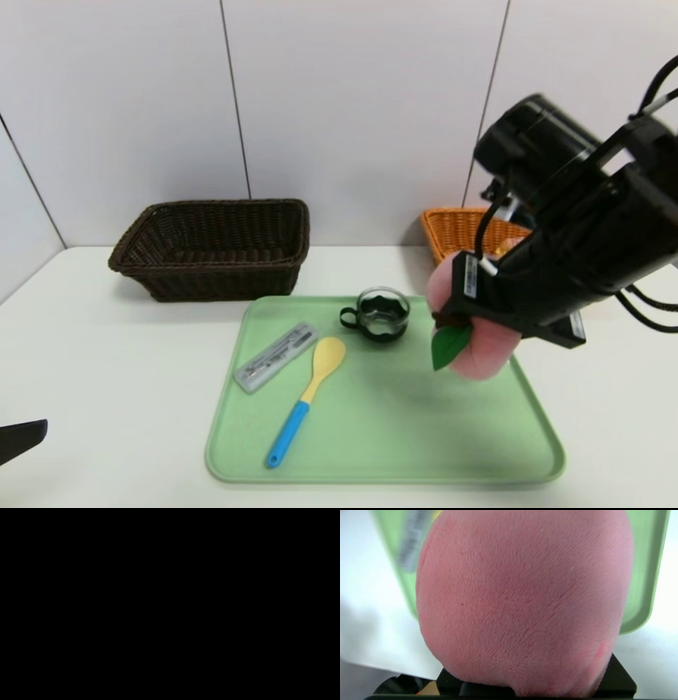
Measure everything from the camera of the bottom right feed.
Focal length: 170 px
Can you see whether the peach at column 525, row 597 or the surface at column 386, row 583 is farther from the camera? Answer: The surface at column 386, row 583 is deeper.
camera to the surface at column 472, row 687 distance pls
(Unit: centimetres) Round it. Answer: The camera is 7 centimetres from the surface at column 472, row 687.
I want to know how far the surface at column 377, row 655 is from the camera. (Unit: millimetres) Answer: Around 466 millimetres.
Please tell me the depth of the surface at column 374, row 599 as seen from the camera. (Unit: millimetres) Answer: 375 millimetres.
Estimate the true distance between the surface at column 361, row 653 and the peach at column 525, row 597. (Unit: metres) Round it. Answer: It comes to 0.64 metres.
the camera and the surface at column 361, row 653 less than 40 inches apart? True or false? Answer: True.
